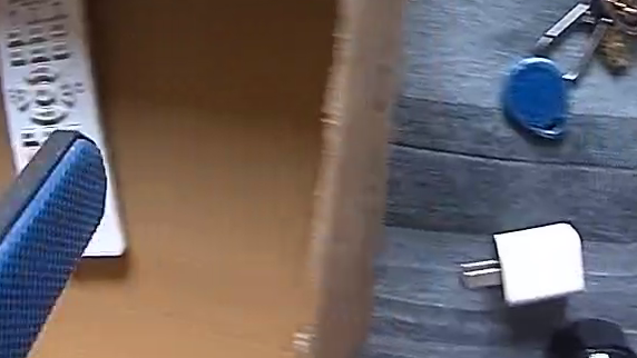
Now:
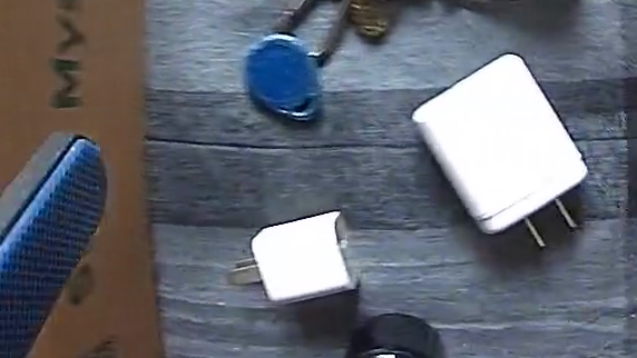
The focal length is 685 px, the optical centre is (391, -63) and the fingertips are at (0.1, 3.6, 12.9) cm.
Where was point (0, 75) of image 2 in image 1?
[365, 77]
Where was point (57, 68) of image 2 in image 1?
[377, 72]
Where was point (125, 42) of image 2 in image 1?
[397, 50]
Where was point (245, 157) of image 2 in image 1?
[490, 168]
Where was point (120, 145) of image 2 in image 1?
[386, 149]
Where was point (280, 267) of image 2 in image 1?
[522, 271]
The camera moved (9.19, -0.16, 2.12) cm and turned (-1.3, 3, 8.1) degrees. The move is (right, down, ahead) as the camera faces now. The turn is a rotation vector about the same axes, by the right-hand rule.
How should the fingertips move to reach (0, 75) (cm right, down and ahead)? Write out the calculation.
In image 1: (365, 77)
Lens distortion: too large to triangulate
Depth ≈ 15.5 cm
Right of the camera ≈ -10.2 cm
Down from the camera ≈ 3.6 cm
Offset = (right, down, depth) − fingertips = (-10.2, 3.6, 15.5) − (0.1, 3.6, 12.9) = (-10.3, 0.0, 2.6) cm
Between the fingers? no
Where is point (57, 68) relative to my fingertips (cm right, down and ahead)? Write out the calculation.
In image 1: (377, 72)
Lens distortion: too large to triangulate
Depth ≈ 18.4 cm
Right of the camera ≈ -9.9 cm
Down from the camera ≈ 3.9 cm
Offset = (right, down, depth) − fingertips = (-9.9, 3.9, 18.4) − (0.1, 3.6, 12.9) = (-10.0, 0.3, 5.5) cm
Between the fingers? no
